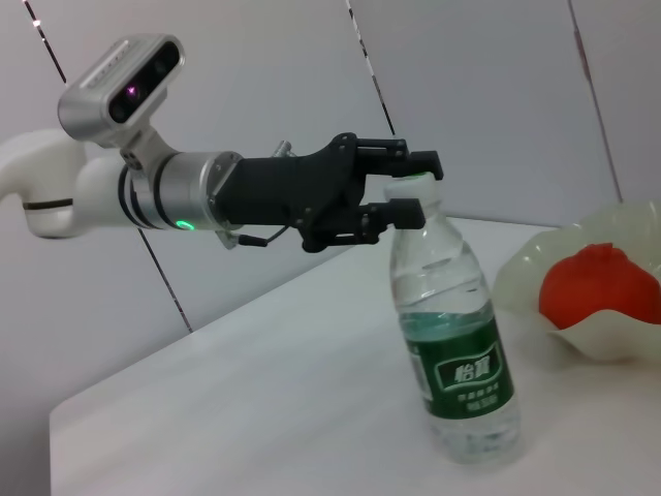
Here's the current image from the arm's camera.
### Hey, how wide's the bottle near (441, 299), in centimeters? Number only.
5.6

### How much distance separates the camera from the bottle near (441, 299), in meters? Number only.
0.368

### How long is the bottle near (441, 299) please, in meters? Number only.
0.190

